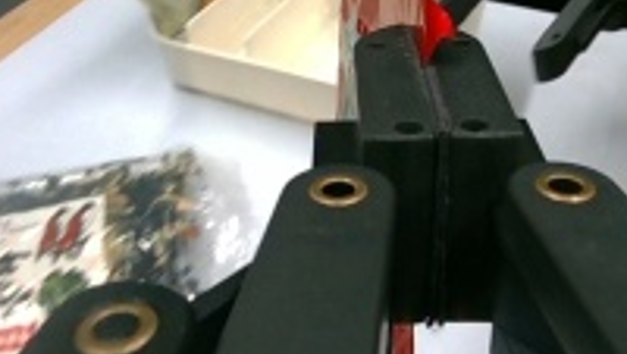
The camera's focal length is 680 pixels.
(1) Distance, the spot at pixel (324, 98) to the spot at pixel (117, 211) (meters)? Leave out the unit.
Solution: 0.151
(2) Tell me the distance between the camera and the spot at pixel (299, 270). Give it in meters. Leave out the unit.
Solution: 0.066
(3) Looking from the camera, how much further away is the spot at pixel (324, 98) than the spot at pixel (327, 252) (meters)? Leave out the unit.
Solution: 0.394
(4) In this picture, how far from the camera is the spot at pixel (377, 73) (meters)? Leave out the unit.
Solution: 0.101
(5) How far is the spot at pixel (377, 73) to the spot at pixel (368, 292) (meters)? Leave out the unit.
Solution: 0.046
